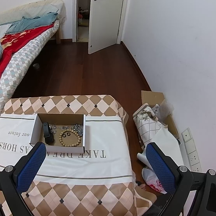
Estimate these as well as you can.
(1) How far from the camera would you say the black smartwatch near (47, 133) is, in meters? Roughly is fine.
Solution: 0.36 m.
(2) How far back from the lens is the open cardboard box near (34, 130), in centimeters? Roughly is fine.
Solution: 35 cm.
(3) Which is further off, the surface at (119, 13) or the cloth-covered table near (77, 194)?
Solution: The surface at (119, 13).
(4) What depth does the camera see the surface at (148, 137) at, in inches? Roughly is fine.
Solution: 30 in.
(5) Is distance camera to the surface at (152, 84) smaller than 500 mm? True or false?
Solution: False.
